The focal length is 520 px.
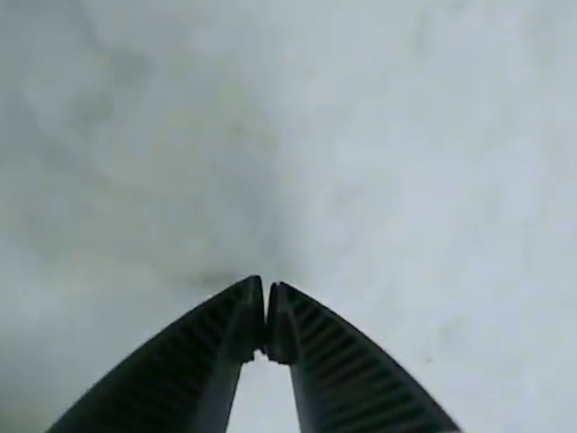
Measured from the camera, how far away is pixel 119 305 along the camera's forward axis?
0.12 meters

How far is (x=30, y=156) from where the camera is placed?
11.1cm

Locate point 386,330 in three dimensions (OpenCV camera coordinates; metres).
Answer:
(0.024, 0.029, 0.129)

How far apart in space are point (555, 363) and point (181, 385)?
10.1 centimetres

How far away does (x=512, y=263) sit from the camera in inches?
5.04

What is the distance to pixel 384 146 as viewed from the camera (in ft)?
0.39

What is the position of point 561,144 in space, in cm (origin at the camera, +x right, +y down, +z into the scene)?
(6.3, -1.6, 12.1)

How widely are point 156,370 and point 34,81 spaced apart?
2.51 inches

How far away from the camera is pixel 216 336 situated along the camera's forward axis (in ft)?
0.34

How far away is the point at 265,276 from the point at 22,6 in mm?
75

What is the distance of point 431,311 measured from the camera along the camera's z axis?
0.424ft

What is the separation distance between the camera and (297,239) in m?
0.12

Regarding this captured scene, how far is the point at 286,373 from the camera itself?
0.13 meters

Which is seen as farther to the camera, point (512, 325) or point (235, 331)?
point (512, 325)

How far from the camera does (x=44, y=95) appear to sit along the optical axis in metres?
0.11

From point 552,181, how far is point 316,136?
5.7 centimetres

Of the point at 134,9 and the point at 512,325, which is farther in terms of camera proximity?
the point at 512,325

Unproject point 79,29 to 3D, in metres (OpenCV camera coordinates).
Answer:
(-0.042, -0.037, 0.106)

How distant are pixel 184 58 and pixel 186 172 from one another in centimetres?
2.4

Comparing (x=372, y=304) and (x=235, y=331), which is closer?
(x=235, y=331)
